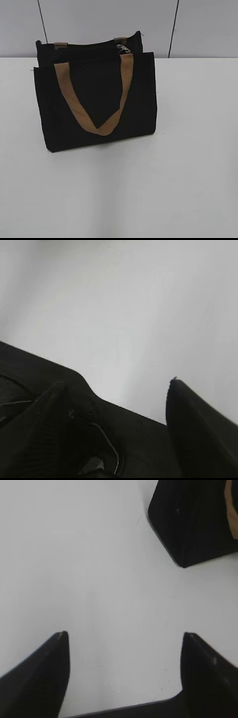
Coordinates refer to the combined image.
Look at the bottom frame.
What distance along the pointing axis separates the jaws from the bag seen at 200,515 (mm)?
319mm
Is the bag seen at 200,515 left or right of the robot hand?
Right
